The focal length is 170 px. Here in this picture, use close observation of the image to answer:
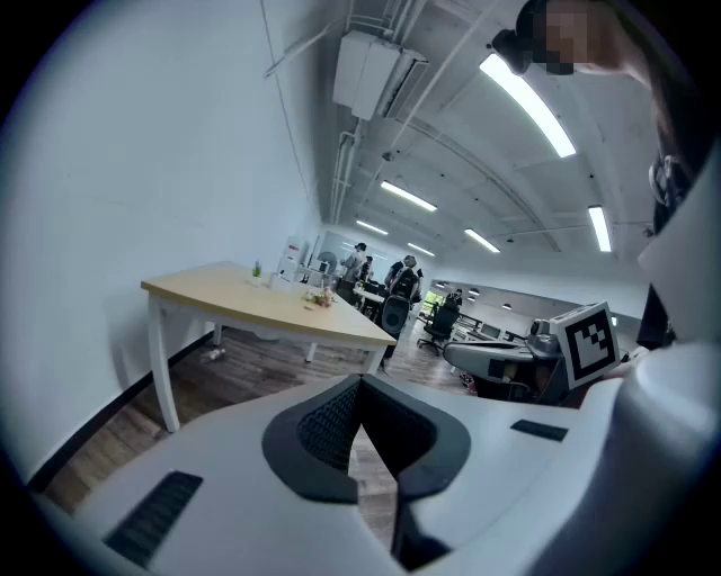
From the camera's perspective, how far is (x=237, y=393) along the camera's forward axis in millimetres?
895

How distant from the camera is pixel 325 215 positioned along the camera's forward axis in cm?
522.6

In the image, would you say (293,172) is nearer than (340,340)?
No

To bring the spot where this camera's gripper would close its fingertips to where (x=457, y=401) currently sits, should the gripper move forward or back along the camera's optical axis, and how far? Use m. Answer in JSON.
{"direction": "back", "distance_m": 0.050}

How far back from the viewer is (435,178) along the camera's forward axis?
128.77 inches

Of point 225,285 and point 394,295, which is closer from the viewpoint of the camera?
point 225,285

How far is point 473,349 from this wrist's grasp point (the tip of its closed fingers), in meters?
0.119

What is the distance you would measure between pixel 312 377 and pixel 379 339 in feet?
3.389

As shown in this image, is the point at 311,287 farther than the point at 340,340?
Yes

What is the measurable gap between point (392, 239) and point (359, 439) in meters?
5.400

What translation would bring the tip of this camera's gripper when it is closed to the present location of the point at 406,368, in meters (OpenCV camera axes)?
(0.664, 1.059, 2.159)

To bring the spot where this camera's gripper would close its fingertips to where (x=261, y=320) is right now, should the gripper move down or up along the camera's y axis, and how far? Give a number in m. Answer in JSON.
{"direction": "down", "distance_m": 0.042}

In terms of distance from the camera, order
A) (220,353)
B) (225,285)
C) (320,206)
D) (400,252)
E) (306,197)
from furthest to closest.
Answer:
1. (400,252)
2. (320,206)
3. (306,197)
4. (220,353)
5. (225,285)

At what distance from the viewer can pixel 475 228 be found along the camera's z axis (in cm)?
450.5

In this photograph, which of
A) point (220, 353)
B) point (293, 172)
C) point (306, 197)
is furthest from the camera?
point (306, 197)

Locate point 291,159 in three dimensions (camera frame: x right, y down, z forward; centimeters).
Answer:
(-83.3, -162.5, 170.4)

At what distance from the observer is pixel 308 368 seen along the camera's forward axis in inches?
60.19

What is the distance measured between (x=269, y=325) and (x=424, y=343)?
384.3 centimetres

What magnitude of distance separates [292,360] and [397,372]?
4.334ft

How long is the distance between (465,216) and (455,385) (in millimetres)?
4403

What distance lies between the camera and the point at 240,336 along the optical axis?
5.046ft

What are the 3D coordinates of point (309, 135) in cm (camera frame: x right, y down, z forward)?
(-68.8, -215.4, 181.6)

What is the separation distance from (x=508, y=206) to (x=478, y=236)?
100.1 cm

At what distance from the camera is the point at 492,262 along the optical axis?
4.546 m

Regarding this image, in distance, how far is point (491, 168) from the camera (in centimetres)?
201.8

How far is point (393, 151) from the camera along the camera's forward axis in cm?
292.0

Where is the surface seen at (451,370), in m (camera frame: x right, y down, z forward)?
(1.629, 1.417, 2.643)
